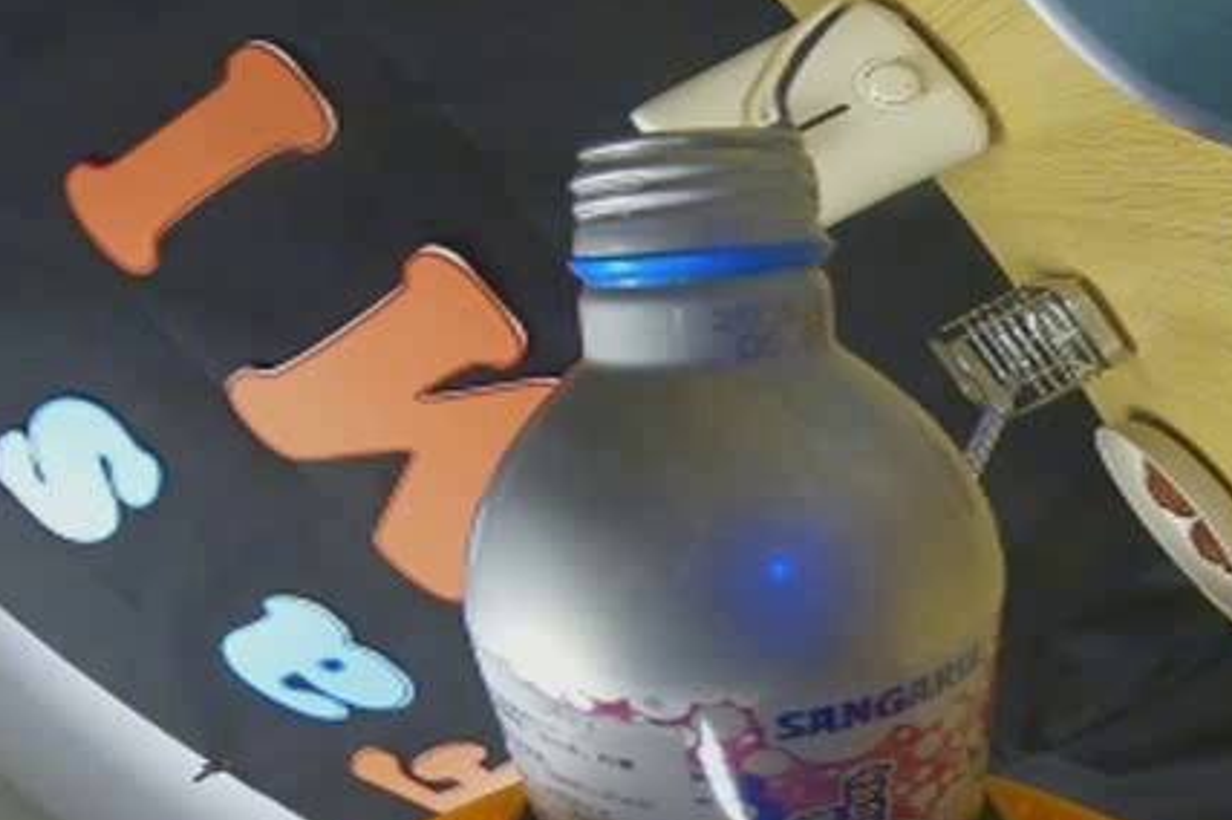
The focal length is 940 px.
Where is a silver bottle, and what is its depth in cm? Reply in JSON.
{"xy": [731, 538], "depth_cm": 8.8}
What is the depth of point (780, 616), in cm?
8.8
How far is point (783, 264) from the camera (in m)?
0.09
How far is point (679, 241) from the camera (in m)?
0.09
